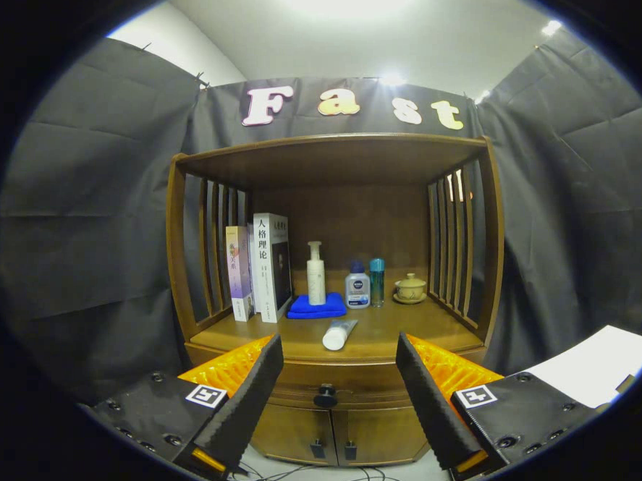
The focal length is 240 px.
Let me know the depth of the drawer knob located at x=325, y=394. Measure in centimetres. I'd say 29.7 cm.
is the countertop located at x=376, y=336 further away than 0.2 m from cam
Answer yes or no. Yes.
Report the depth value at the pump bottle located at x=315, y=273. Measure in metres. Approximately 0.574 m.
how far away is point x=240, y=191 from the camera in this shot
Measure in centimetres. About 66.0 cm from the camera.
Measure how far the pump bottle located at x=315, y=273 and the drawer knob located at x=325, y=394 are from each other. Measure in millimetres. Looks like 334 mm.
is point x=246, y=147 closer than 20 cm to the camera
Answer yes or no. No.
